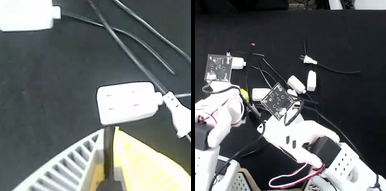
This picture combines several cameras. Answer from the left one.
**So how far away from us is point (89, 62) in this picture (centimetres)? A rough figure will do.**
30

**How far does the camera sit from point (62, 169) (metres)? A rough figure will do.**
0.10

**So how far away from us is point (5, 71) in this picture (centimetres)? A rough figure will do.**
29

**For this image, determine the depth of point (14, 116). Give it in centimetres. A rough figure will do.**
28

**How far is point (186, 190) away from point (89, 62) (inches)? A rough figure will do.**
9

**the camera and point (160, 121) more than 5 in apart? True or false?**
True

